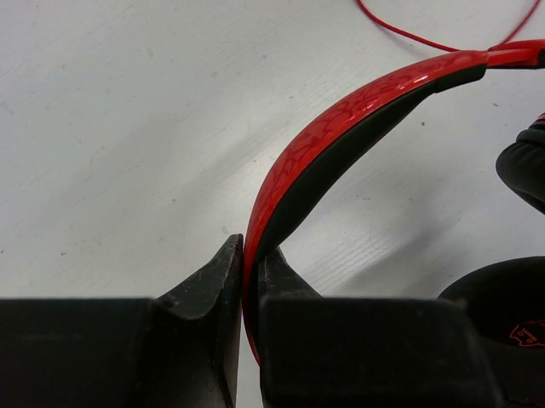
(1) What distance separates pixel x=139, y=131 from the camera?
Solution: Approx. 25.9cm
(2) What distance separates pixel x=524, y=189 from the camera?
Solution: Approx. 12.0cm
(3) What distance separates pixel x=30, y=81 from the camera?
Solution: Approx. 26.0cm
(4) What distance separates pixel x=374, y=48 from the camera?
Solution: Approx. 26.1cm
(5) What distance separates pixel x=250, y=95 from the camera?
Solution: Approx. 25.9cm
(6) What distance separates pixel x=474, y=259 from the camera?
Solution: Approx. 25.4cm
